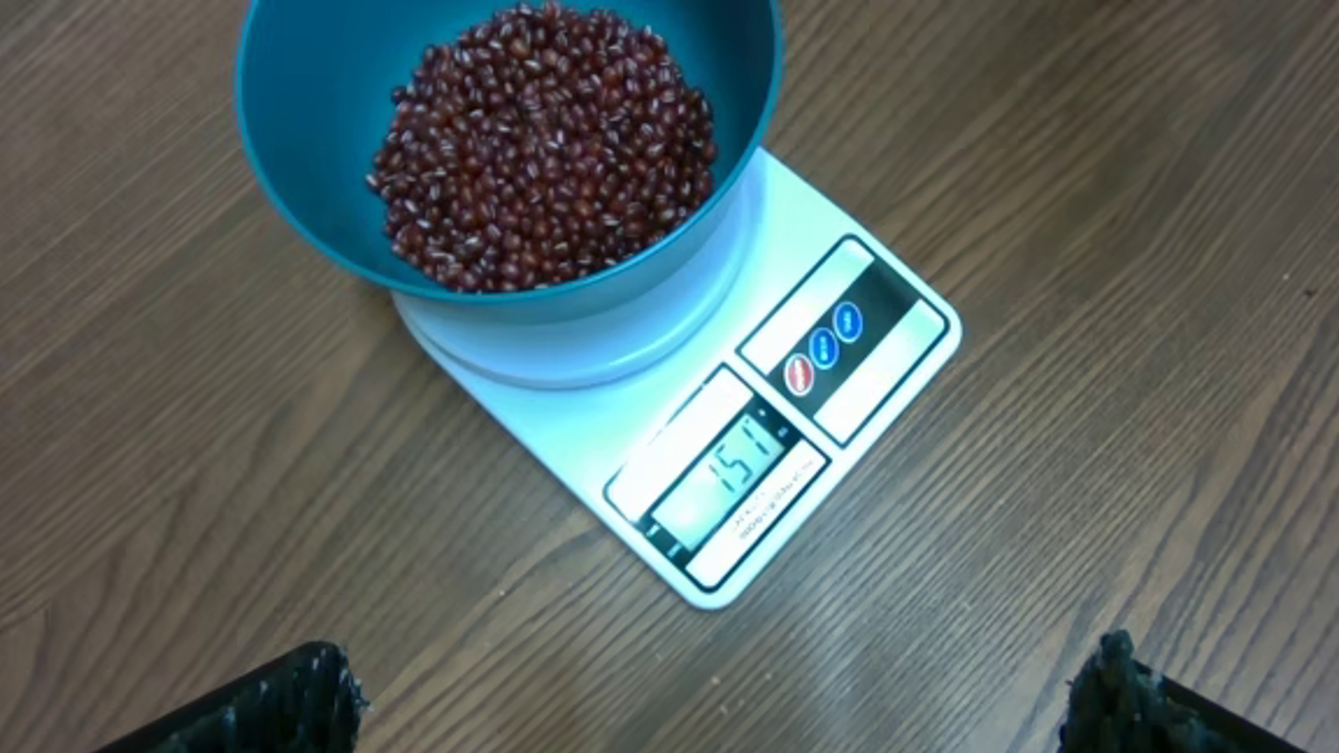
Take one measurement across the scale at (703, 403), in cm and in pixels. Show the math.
Physical size ≈ 15.0 cm
Edge pixels: (548, 466), (808, 184)
Size in pixels = √((808 − 548)² + (466 − 184)²) = 384 px
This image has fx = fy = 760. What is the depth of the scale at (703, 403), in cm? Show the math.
Distance from the camera = focal length × physical size ÷ size in pixels = 760 × 15.0 ÷ 384 = 29.7 cm
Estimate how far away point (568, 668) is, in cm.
28.0
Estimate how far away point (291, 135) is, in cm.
24.0
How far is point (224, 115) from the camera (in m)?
0.344
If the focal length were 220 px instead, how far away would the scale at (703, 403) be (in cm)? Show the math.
Distance from the camera = focal length × physical size ÷ size in pixels = 220 × 15.0 ÷ 384 = 8.6 cm
